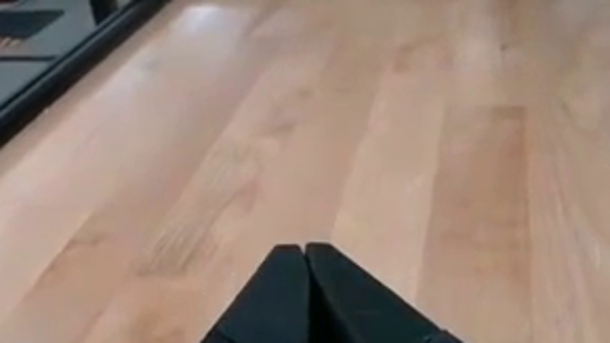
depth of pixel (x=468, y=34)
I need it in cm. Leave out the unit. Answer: 54.4
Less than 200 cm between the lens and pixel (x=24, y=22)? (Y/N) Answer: N
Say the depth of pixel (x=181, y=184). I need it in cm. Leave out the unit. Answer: 40.3
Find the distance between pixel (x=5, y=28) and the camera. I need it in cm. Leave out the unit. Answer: 334.0
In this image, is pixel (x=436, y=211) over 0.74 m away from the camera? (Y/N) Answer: N
